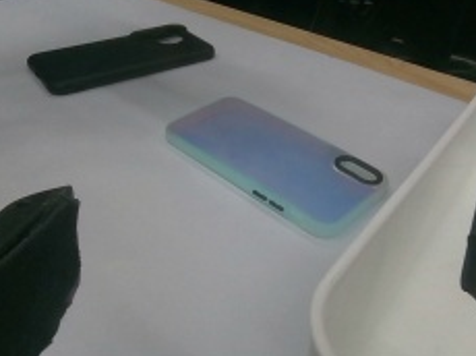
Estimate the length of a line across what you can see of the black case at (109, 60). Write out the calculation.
Real size: about 16.3 cm
Edges: (39, 77), (204, 39)
Size in pixels = sqrt((204 - 39)^2 + (77 - 39)^2) = 169 px
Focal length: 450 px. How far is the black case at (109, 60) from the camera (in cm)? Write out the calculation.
Distance from the camera = focal length * real size / size in pixels = 450 * 16.3 / 169 = 43.4 cm
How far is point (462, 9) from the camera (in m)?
1.503
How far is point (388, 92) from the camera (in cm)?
39.8
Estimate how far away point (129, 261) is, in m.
0.233
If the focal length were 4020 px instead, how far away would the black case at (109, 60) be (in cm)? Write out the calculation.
Distance from the camera = focal length * real size / size in pixels = 4020 * 16.3 / 169 = 387.7 cm
